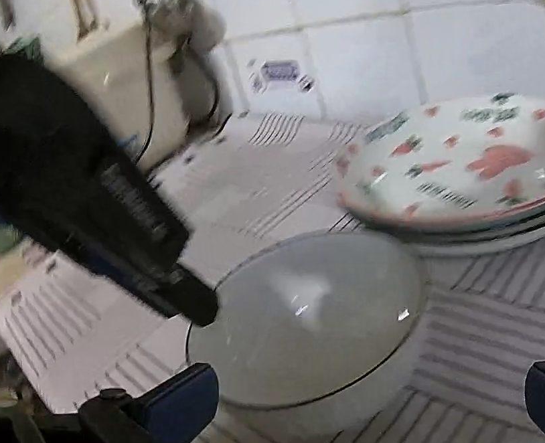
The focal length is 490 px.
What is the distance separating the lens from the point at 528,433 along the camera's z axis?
184 millimetres

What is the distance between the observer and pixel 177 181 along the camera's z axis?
2.012ft

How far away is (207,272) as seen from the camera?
1.335ft

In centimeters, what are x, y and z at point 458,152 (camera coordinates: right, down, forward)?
(14.8, -5.7, 37.9)

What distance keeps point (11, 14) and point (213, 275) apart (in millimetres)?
1284

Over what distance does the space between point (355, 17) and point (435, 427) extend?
1.452ft

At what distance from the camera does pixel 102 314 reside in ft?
1.349

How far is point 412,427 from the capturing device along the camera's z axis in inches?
8.43

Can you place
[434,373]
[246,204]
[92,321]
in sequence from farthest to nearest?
[246,204] > [92,321] > [434,373]

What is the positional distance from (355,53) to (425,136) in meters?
0.182

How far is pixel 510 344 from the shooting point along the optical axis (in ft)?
0.761

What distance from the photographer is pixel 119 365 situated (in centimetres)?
34.0

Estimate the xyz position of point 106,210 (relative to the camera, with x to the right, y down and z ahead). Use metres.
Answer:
(-0.043, -0.003, 0.124)

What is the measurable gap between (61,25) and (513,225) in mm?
1096

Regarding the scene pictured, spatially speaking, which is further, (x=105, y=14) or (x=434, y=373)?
(x=105, y=14)

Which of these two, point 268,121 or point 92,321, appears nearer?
point 92,321

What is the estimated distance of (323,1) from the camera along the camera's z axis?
529 millimetres

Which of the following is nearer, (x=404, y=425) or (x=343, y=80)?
(x=404, y=425)

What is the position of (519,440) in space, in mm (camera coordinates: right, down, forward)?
(106, 97, 184)

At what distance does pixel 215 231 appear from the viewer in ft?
1.512

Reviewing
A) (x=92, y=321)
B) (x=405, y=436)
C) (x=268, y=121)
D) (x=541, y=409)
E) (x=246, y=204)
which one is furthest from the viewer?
(x=268, y=121)

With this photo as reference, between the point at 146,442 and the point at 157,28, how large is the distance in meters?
0.668

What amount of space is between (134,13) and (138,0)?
162 millimetres
